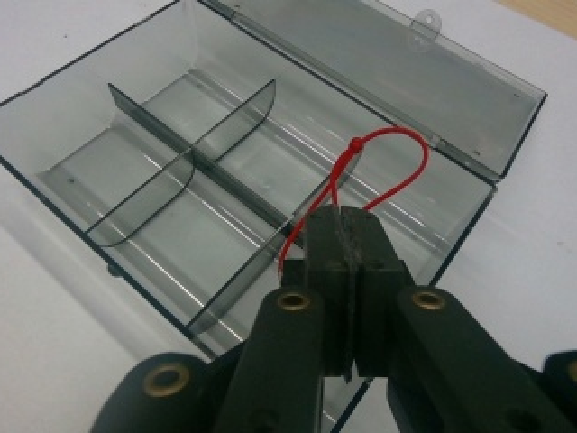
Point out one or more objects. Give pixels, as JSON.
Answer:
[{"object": "red tie", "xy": [374, 172]}]

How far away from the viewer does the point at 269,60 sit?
24.9 cm

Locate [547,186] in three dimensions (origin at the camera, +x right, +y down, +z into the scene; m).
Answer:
(0.146, -0.017, 0.214)

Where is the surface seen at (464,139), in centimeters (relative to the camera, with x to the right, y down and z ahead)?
(10.2, -4.5, 22.4)

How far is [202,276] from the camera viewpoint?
0.599 feet

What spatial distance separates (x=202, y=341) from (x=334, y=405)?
6.1cm

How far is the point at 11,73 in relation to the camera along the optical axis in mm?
238

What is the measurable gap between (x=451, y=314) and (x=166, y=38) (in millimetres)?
214

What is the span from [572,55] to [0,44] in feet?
1.25

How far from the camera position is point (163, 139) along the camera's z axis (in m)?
0.21

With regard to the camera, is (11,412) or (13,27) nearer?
(11,412)

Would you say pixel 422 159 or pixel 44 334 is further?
pixel 422 159

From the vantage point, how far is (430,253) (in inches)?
7.57

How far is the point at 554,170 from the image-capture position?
8.65 inches

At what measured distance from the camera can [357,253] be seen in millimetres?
83

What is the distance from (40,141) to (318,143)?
0.461ft

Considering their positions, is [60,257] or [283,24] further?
[283,24]

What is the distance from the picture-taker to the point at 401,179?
212mm
